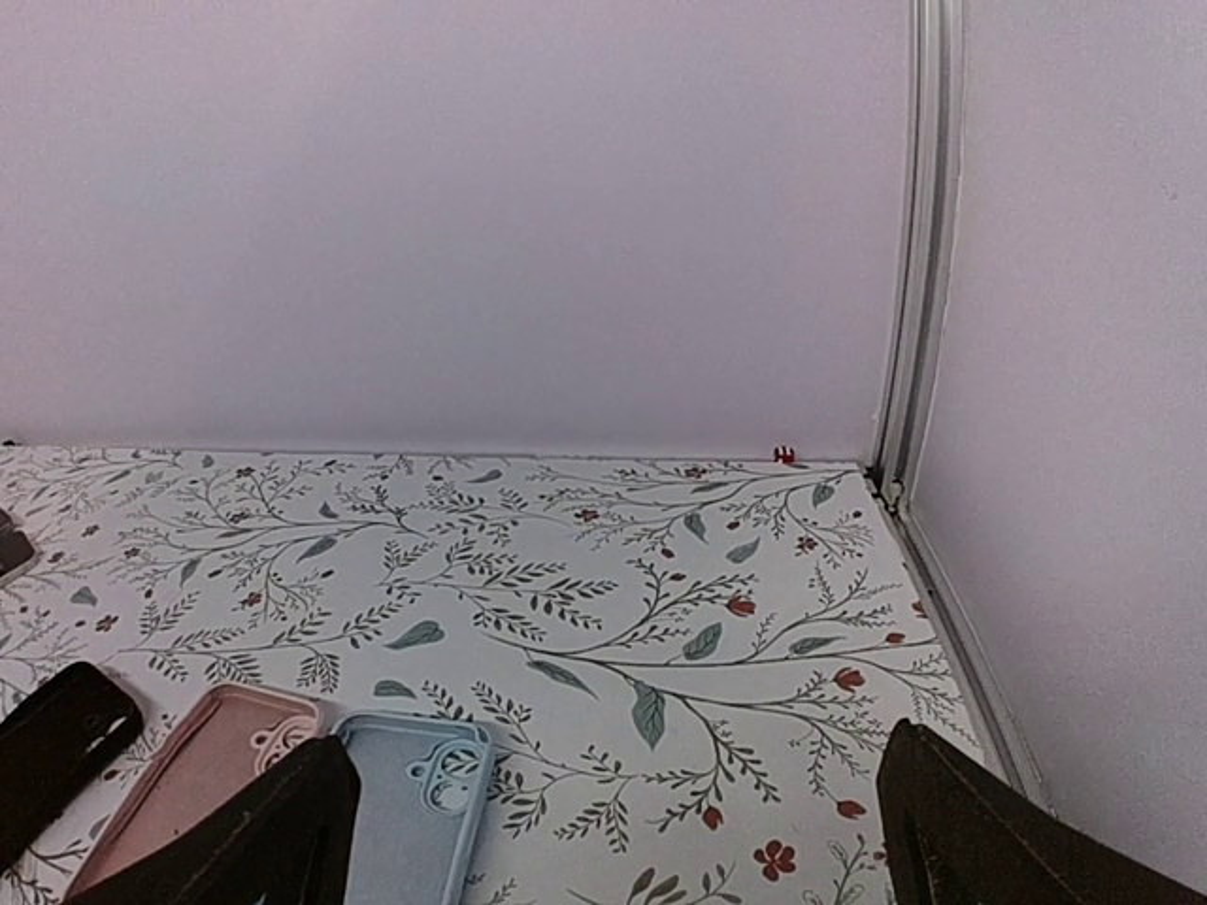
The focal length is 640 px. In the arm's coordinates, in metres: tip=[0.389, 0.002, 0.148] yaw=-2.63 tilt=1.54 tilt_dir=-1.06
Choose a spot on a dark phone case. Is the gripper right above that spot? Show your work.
Dark phone case: pixel (78, 745)
Where the gripper would land: below the image
Error right in the image ≈ -0.274 m
Error up in the image ≈ 0.077 m
Image right, in the arm's axes = (cos(yaw), sin(yaw)) = (cos(-2.63), sin(-2.63)) = (-0.872, -0.490)
Image up, in the arm's axes = (-sin(yaw), cos(yaw)) = (0.490, -0.872)
Move = error right × image right + error up × image up = -0.274 × (-0.872, -0.490) + 0.077 × (0.490, -0.872) = (0.277, 0.067) m
Goal = tip + move = (0.389, 0.002) + (0.277, 0.067) = (0.666, 0.069) m
Distance to move = √(0.277² + 0.067²) = 0.285 m
Lined up (within 0.02 m)? 0.285 ≥ 0.02, so no
